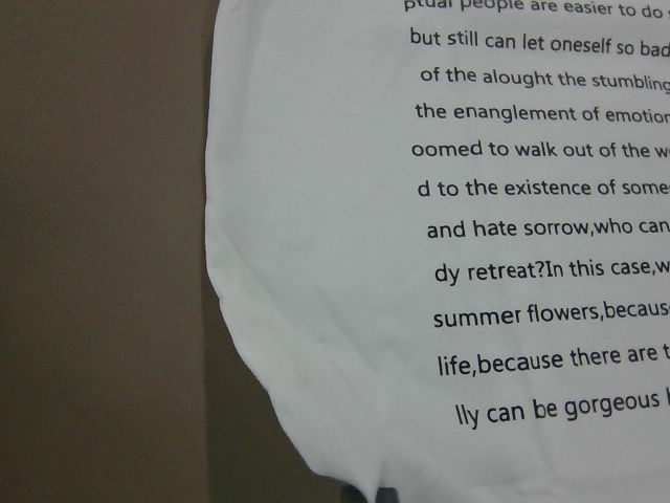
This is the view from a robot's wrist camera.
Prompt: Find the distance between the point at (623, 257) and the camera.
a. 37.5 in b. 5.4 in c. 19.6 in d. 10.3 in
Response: d. 10.3 in

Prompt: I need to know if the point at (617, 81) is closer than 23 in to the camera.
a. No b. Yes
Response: b. Yes

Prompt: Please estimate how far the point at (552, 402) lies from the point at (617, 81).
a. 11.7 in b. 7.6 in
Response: b. 7.6 in

